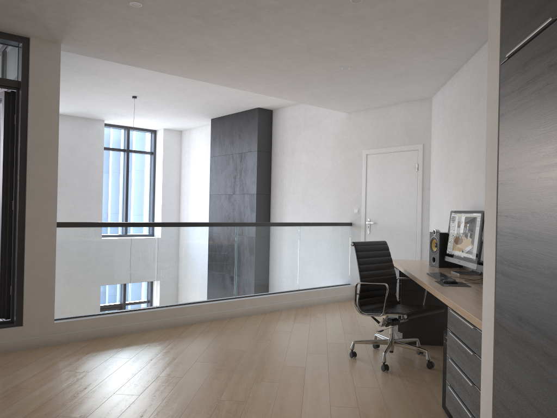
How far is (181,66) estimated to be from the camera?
4938 millimetres

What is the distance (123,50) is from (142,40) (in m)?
0.39

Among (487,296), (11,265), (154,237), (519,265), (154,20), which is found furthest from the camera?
(154,237)

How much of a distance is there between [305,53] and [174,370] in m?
2.97

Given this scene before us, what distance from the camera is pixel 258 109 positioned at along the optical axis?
8.23 meters

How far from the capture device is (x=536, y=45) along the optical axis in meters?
1.74

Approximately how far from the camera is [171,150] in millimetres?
10754

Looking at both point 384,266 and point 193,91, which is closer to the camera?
point 384,266

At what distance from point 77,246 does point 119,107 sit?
15.0ft

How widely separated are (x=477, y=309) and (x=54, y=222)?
11.7ft

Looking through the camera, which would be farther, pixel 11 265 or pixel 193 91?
pixel 193 91

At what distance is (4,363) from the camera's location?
149 inches

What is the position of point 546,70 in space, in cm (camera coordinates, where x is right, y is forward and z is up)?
(92, 166, 48)

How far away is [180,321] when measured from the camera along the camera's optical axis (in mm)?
5123

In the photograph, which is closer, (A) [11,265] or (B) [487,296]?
(B) [487,296]

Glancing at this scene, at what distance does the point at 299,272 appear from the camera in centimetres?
637

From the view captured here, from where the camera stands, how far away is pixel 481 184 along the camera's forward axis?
4.11m

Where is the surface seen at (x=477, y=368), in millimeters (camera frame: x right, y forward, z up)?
(951, 2307, -763)

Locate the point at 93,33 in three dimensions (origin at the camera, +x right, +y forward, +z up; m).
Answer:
(-1.55, 4.05, 1.47)

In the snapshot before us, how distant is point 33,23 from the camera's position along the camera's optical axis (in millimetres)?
3847

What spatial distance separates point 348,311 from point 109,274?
2.97 m

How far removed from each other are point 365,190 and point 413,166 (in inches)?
32.9

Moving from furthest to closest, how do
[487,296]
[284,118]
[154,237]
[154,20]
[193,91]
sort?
[284,118] > [193,91] > [154,237] > [154,20] > [487,296]
